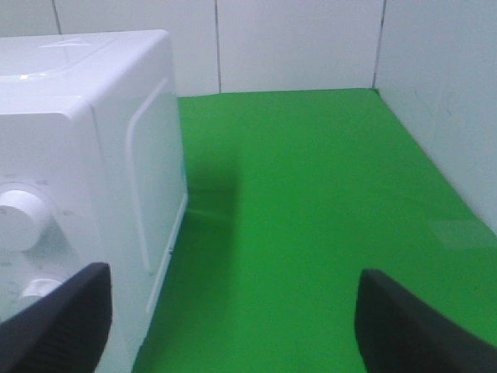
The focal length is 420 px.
How far the fingers are from the round button at (15, 220) in centimeters? 19.6 cm
How far the fingers are from the microwave at (79, 172) in centimeters? 17.7 cm
